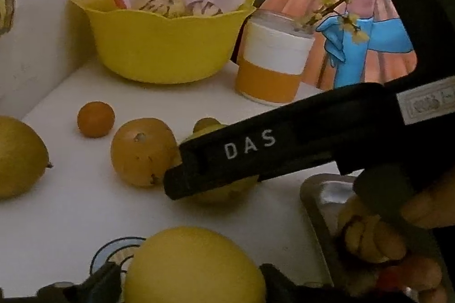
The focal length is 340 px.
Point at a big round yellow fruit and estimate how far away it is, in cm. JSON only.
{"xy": [194, 290], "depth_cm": 11.2}
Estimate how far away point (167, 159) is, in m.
0.21
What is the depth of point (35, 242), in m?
0.17
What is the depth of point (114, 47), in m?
0.32
